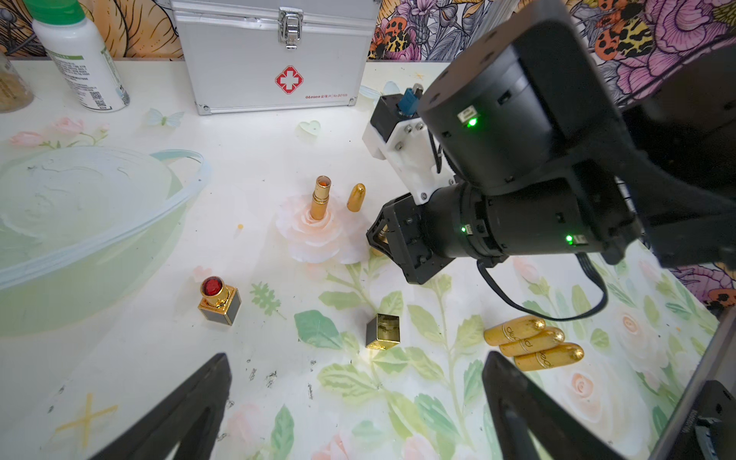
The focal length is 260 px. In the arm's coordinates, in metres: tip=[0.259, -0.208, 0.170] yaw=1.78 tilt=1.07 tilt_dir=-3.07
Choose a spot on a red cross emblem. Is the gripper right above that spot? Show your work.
Red cross emblem: pixel (289, 79)
Where the gripper would land: (313, 388)
Error right in the picture ≈ -0.075 m
Error up in the picture ≈ 0.364 m
Picture right, in the arm's axes = (cos(yaw), sin(yaw)) = (cos(1.78), sin(1.78)) = (-0.208, 0.978)
Picture up, in the arm's axes = (-sin(yaw), cos(yaw)) = (-0.978, -0.208)
Move = error right × picture right + error up × picture up = -0.075 × (-0.208, 0.978) + 0.364 × (-0.978, -0.208) = (-0.340, -0.149) m
Target = tip + move = (0.259, -0.208) + (-0.340, -0.149) = (-0.081, -0.357) m
Distance to move = √((-0.340)² + (-0.149)²) = 0.371 m
Lined up (within 0.02 m)? 0.371 ≥ 0.02, so no
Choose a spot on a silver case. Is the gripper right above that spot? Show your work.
Silver case: pixel (236, 55)
Where the gripper would land: (313, 388)
Error right in the picture ≈ -0.137 m
Error up in the picture ≈ 0.333 m
Picture right, in the arm's axes = (cos(yaw), sin(yaw)) = (cos(1.78), sin(1.78)) = (-0.208, 0.978)
Picture up, in the arm's axes = (-sin(yaw), cos(yaw)) = (-0.978, -0.208)
Move = error right × picture right + error up × picture up = -0.137 × (-0.208, 0.978) + 0.333 × (-0.978, -0.208) = (-0.297, -0.203) m
Target = tip + move = (0.259, -0.208) + (-0.297, -0.203) = (-0.038, -0.411) m
Distance to move = √((-0.297)² + (-0.203)²) = 0.360 m
Lined up (within 0.02 m)? 0.360 ≥ 0.02, so no
